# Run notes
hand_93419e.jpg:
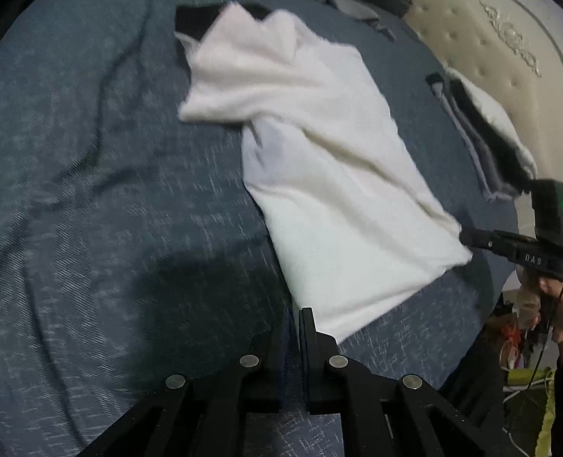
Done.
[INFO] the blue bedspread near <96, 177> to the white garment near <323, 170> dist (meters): 0.16
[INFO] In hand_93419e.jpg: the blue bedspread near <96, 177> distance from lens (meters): 0.12
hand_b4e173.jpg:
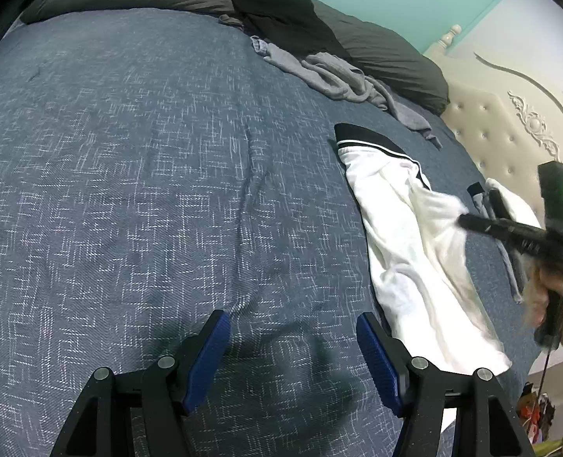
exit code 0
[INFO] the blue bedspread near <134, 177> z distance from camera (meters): 0.17
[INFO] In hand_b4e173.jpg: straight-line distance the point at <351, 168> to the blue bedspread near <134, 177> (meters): 0.23
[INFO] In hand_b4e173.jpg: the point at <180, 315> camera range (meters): 0.14
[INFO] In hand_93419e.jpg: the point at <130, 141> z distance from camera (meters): 0.14
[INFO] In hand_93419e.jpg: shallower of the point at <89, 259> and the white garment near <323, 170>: point at <89, 259>
